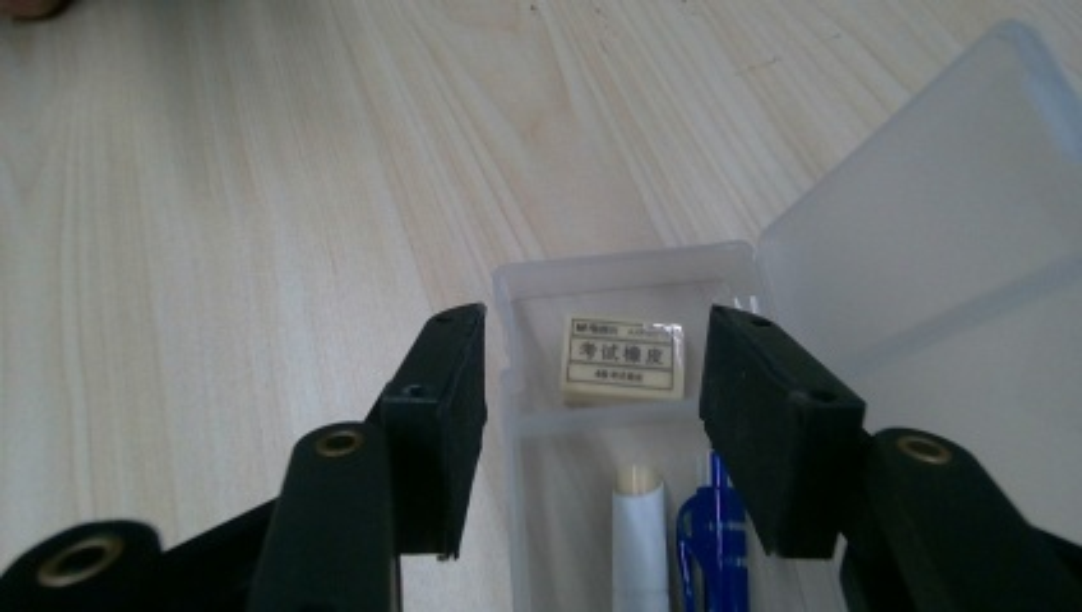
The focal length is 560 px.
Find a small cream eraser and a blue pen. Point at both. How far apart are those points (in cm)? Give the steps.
Small cream eraser: at (621, 363), depth ≈ 14.7 cm
Blue pen: at (710, 541), depth ≈ 13.1 cm
Offset in the image plane ≈ 4.5 cm
Depth offset = 14.7 − 13.1 = 1.6 cm
Distance = √(offset in the image plane² + depth offset²) = √(4.5² + 1.6²) = 4.8 cm
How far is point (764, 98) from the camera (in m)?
0.198
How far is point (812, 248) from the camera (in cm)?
13.2
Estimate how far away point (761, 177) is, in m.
0.185
